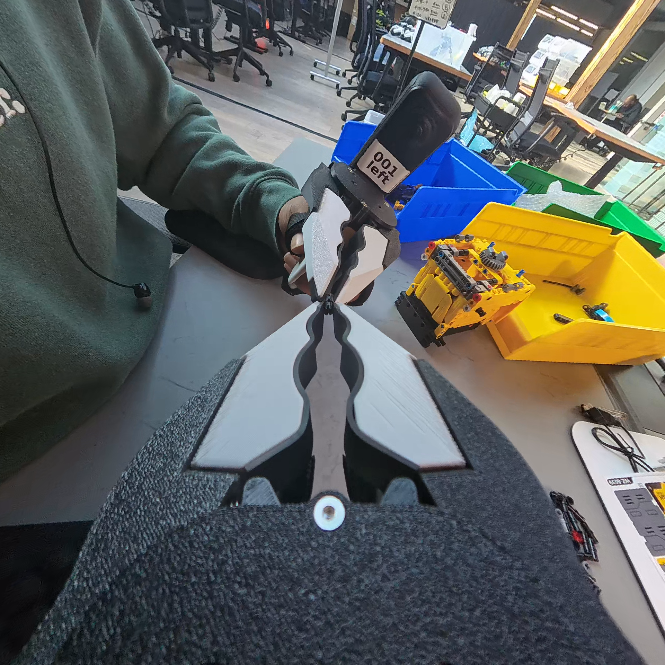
- Tell me the distance from the camera to the surface at column 58, row 283.
- 17.4 centimetres
- The surface at column 325, row 115 and the surface at column 386, row 255: which is further from the camera?
- the surface at column 325, row 115
- Estimate the distance from the camera to the surface at column 44, row 660.
- 3.9 centimetres
- Check whether the surface at column 600, row 487 lies at a greater depth than the surface at column 219, row 440. True or false?
- true
- What is the distance between the surface at column 600, row 487 and the surface at column 44, row 660, measured point to point?
- 40.5 centimetres
- Find the distance between the surface at column 608, row 404 and the camera.
- 36.6 centimetres
- Now find how far the surface at column 325, row 115 is from the surface at column 58, row 283.
- 369.4 centimetres
